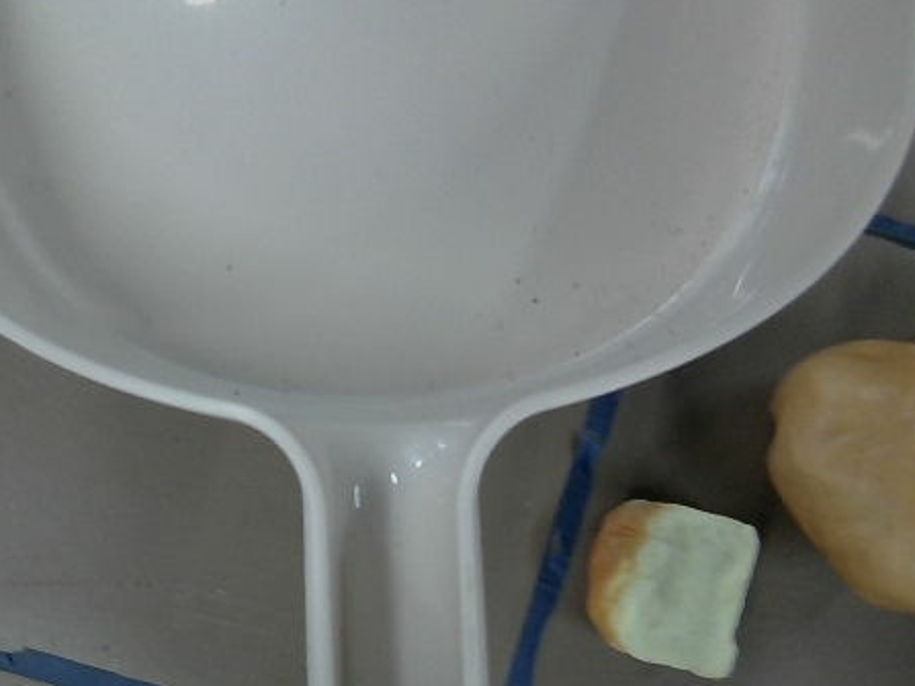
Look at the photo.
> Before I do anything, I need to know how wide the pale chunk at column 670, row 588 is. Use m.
0.057 meters
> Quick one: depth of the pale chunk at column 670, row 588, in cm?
35.4 centimeters
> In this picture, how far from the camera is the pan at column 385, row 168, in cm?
22.4 centimeters
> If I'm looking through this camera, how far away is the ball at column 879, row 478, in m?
0.326 meters
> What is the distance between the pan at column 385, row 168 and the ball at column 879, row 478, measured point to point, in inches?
8.5 inches
